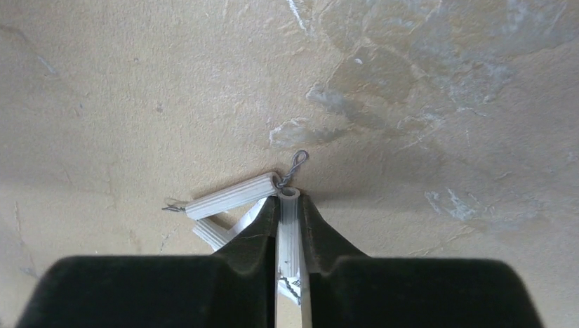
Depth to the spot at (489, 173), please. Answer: 12.3 centimeters
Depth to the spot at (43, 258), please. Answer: 23.9 centimeters
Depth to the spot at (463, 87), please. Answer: 10.7 centimeters
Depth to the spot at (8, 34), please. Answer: 13.2 centimeters
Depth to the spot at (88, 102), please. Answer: 14.4 centimeters
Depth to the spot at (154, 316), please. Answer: 3.1 centimeters
